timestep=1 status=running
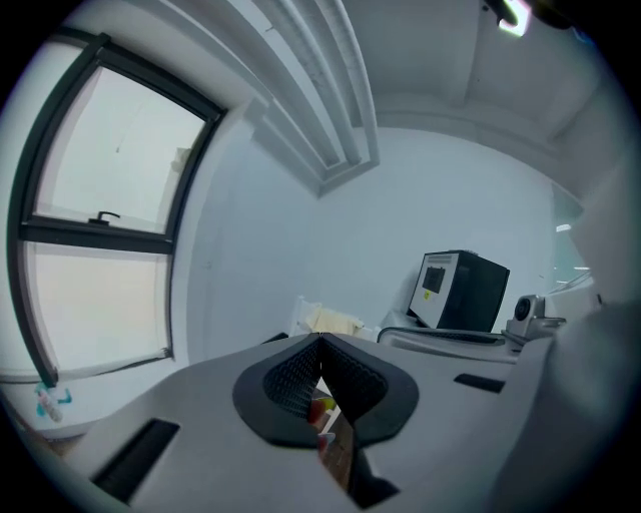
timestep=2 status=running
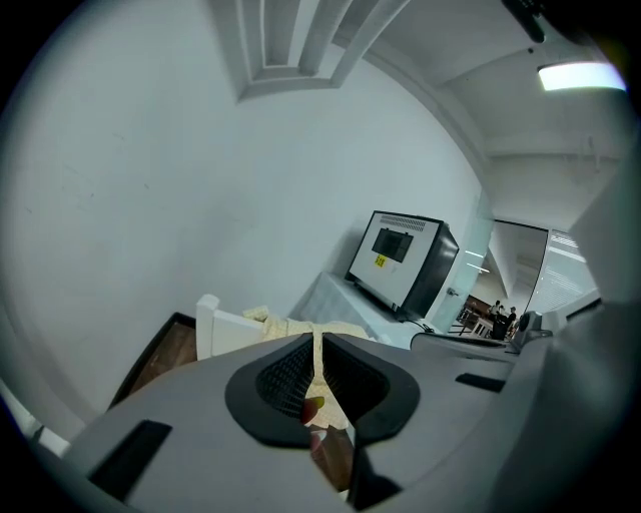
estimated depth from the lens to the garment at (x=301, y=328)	22 centimeters
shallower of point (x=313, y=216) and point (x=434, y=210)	point (x=313, y=216)
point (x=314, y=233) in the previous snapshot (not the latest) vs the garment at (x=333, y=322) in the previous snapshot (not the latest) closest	the garment at (x=333, y=322) in the previous snapshot (not the latest)
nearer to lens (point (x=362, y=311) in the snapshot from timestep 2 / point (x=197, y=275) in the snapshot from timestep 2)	point (x=362, y=311) in the snapshot from timestep 2
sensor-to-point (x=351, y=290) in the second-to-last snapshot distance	129 centimeters
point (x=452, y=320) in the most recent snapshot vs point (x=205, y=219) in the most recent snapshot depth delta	84 centimeters
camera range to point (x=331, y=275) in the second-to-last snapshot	138 centimeters
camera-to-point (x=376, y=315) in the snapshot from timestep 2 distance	63 centimeters
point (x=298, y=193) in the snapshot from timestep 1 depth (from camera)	122 centimeters
